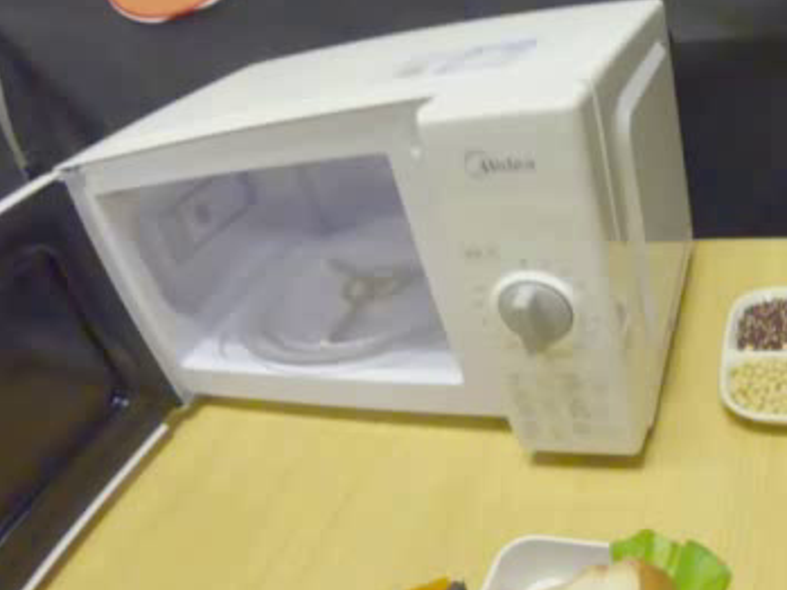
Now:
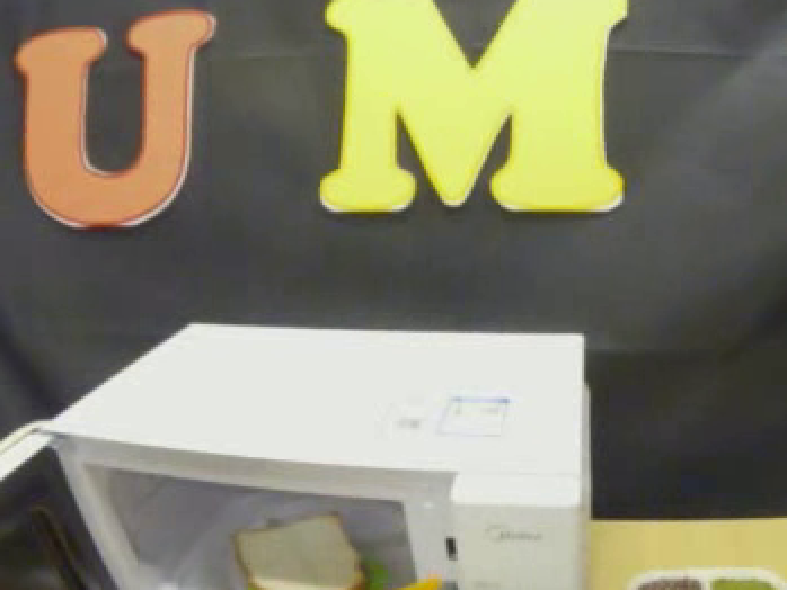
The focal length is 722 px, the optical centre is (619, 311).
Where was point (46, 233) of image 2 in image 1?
[132, 38]
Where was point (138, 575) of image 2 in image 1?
[171, 327]
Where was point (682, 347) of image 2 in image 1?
out of view
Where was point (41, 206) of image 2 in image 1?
[122, 12]
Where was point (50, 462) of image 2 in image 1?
[59, 197]
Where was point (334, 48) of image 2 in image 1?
out of view
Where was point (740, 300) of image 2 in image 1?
out of view
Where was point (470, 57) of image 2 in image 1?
out of view
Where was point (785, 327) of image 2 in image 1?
out of view
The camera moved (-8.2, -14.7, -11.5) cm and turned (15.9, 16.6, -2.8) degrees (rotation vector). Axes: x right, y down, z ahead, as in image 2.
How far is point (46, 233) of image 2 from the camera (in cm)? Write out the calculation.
In image 1: (132, 38)
Lens distortion: too large to triangulate
Estimated depth ~ 77.1 cm
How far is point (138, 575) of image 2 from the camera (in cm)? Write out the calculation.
In image 1: (171, 327)
Lens distortion: too large to triangulate
Estimated depth ~ 46.9 cm
